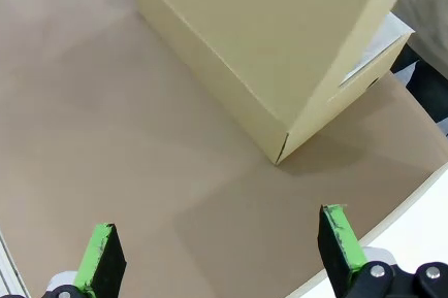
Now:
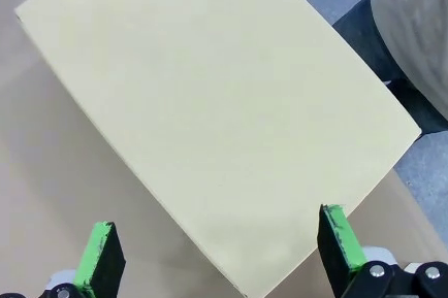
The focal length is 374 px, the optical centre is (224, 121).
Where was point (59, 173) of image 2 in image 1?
[139, 84]
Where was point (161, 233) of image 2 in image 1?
[219, 127]
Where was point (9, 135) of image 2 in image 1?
[100, 58]
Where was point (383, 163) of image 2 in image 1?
[387, 42]
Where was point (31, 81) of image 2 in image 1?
[122, 24]
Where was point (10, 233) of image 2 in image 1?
[90, 129]
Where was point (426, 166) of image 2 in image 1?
out of view
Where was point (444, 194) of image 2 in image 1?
out of view
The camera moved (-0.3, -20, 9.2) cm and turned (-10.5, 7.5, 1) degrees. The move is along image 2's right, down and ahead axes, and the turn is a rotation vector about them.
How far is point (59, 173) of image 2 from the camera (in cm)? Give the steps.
Same point in image 1: (139, 84)
Lens distortion: too large to triangulate
Estimated depth: about 38.7 cm
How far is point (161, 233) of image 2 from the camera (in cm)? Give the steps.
Same point in image 1: (219, 127)
Lens distortion: too large to triangulate
Estimated depth: about 38.5 cm
